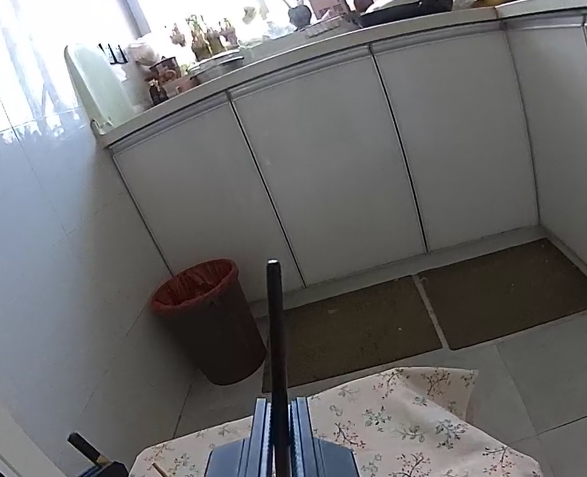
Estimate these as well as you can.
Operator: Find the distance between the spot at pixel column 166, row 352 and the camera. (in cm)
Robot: The depth is 111.1 cm.
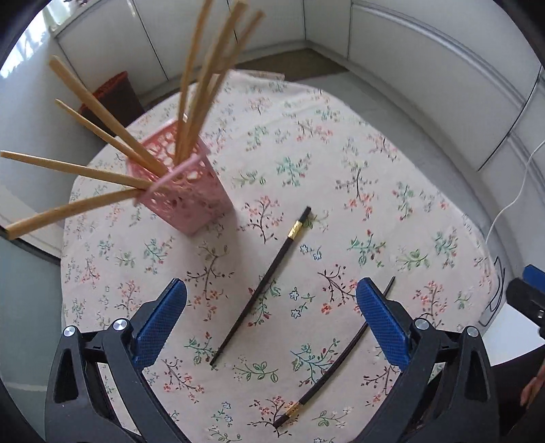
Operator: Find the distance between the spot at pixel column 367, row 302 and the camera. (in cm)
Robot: The depth is 9.6 cm.
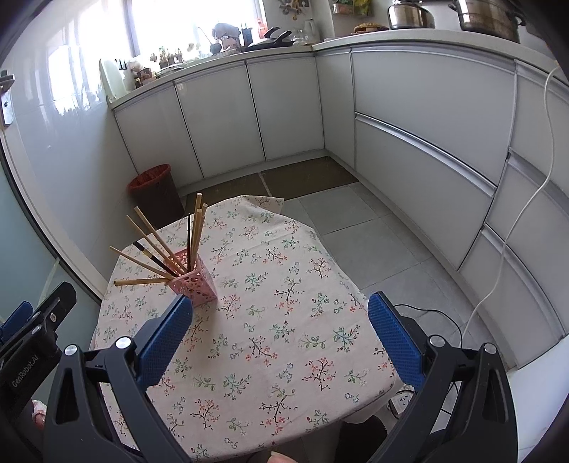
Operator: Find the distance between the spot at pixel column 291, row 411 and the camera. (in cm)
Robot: The depth is 25.3 cm.
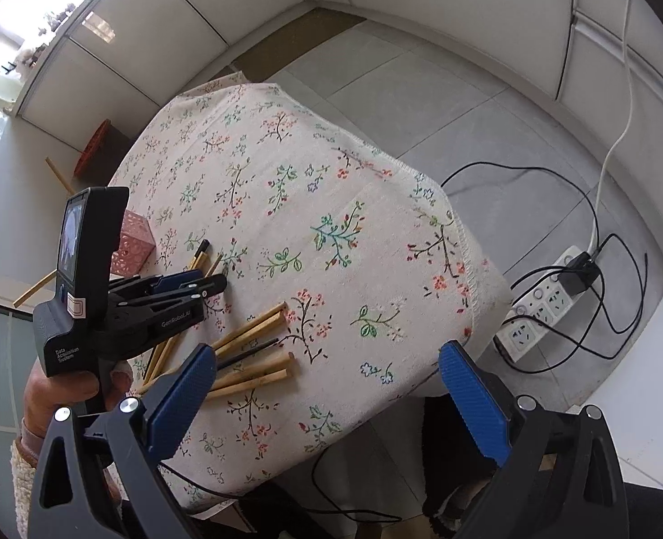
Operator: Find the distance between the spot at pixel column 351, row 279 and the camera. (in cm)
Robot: The depth is 20.3 cm.
